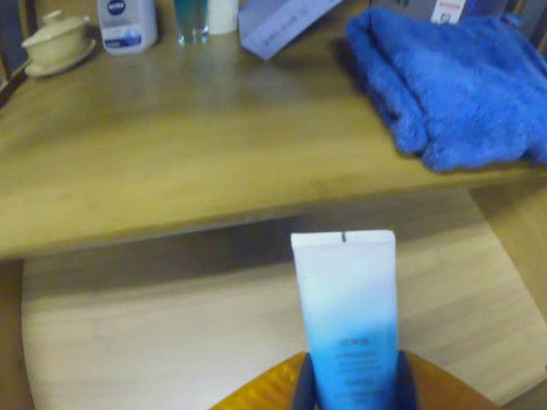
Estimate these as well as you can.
| measured distance the blue-white tube near x=348, y=332 to the open drawer near x=147, y=344 (mm) | 216 |
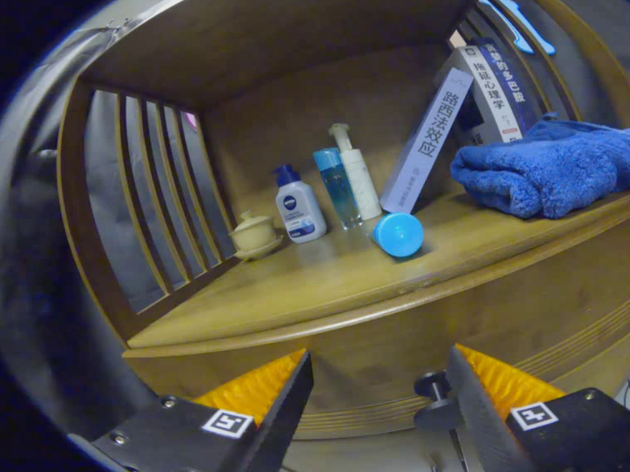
| measured distance the white-and-blue lotion bottle near x=299, y=207 to the round blue jar near x=397, y=235 (mm) | 274 |
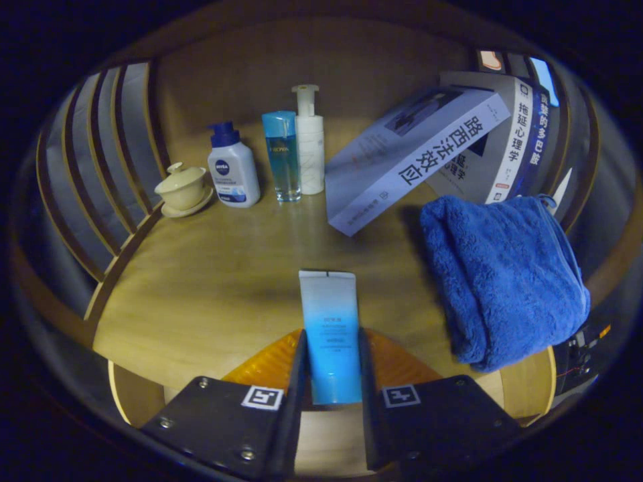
| measured distance the lidded cup near x=183, y=189 to the folded blue towel near x=501, y=278 (mm) | 373 |
